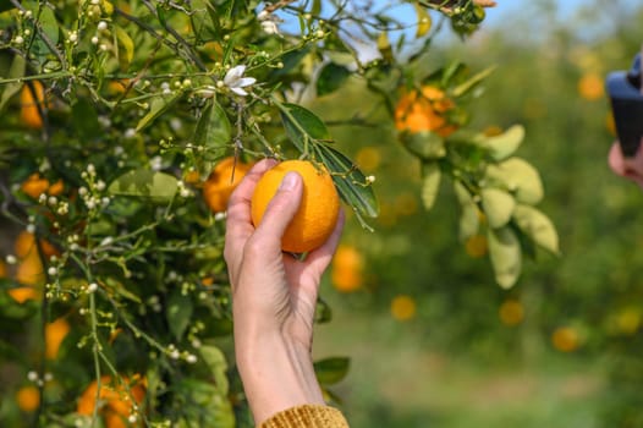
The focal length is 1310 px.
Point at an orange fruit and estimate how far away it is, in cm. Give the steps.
Location: (309, 208)
Endpoints: (276, 164), (323, 242)
Span in the image = √((323 − 276)² + (242 − 164)²) = 91 px
Actual span ≈ 8.1 cm
Depth = focal length × actual span ÷ span in the image = 1310 × 8.1 ÷ 91 = 116.6 cm
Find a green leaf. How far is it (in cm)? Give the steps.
Location: (349, 181)
Endpoints: (320, 144), (375, 217)
Span in the image = √((375 − 320)² + (217 − 144)²) = 91 px
Actual span ≈ 8.0 cm
Depth = focal length × actual span ÷ span in the image = 1310 × 8.0 ÷ 91 = 115.2 cm
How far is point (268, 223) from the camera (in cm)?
112.1
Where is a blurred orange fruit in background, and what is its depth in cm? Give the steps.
Location: (424, 111)
Endpoints: (395, 110), (452, 108)
Span in the image = √((452 − 395)² + (110 − 108)²) = 57 px
Actual span ≈ 6.5 cm
Depth = focal length × actual span ÷ span in the image = 1310 × 6.5 ÷ 57 = 149.4 cm
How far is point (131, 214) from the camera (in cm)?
133.3
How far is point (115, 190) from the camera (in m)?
1.296
